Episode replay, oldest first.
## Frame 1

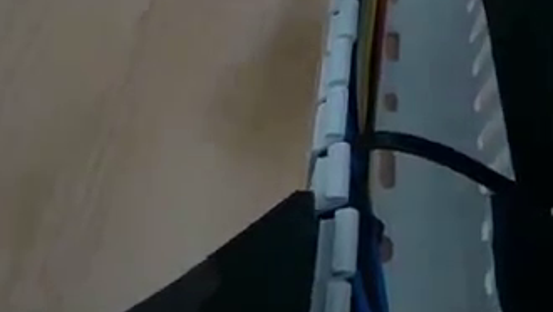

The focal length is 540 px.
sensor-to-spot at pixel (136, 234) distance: 15 centimeters
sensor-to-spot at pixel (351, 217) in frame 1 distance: 10 centimeters
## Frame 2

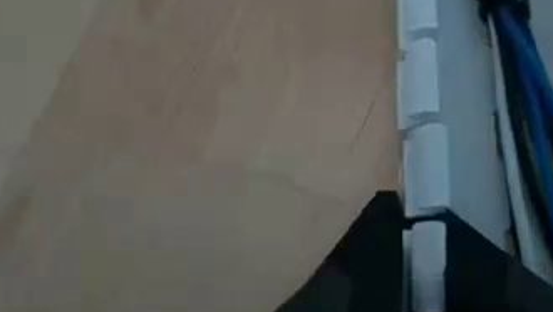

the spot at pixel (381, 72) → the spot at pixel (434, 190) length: 4 centimeters
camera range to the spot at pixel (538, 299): 6 centimeters
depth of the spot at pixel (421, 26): 10 centimeters
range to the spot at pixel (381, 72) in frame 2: 13 centimeters
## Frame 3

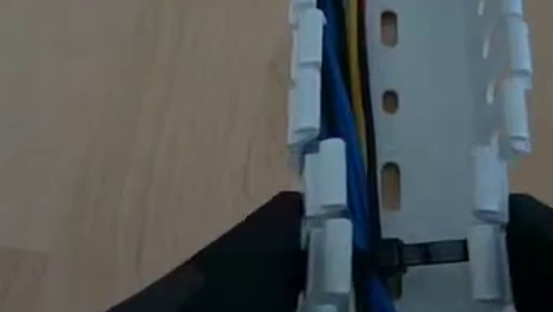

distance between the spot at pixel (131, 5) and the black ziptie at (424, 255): 12 centimeters
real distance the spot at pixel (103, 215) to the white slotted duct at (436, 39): 10 centimeters
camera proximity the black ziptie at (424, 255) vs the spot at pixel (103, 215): the black ziptie at (424, 255)
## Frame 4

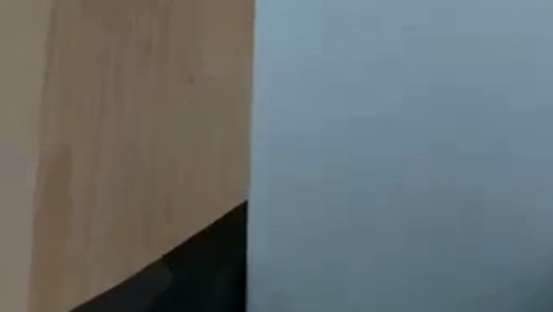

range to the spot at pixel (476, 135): 8 centimeters
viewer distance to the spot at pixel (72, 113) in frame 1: 16 centimeters
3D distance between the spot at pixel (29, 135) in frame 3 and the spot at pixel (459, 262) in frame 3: 12 centimeters
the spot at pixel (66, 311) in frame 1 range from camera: 14 centimeters
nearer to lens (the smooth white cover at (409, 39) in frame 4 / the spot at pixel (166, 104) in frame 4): the smooth white cover at (409, 39) in frame 4
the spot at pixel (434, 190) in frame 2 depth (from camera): 9 centimeters
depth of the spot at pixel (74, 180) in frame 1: 15 centimeters
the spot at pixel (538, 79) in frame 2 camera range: 13 centimeters
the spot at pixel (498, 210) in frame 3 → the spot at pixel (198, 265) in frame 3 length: 6 centimeters
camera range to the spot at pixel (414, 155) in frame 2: 9 centimeters
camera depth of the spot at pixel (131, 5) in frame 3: 18 centimeters
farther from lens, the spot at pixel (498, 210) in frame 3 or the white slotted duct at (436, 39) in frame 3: the white slotted duct at (436, 39) in frame 3
